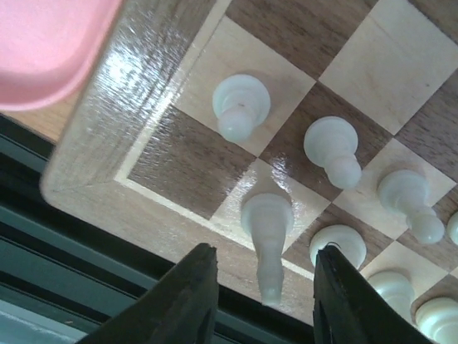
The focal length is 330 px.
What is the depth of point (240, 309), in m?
0.18
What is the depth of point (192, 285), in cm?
6.8
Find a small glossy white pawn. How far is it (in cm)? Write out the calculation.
Position in the image: (404, 189)
Opposite edges: (387, 175), (443, 230)
Apparent span = sqrt((443 - 387)^2 + (230 - 175)^2) = 78 px
Physical span: about 2.3 cm
Depth = focal length * physical span / apparent span = 330 * 2.3 / 78 = 9.7 cm
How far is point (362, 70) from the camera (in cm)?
9.1
